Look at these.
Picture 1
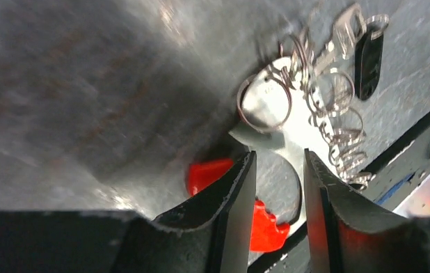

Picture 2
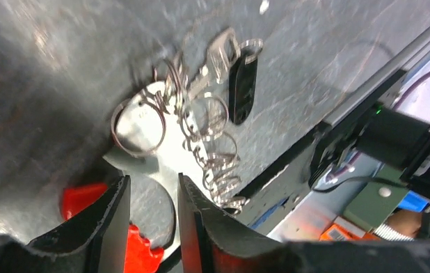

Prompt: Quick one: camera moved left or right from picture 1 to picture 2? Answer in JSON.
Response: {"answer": "right"}

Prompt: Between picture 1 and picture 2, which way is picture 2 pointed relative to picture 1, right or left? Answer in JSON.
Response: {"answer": "right"}

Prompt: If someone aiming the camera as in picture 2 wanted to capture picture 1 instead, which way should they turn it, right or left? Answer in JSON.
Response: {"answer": "left"}

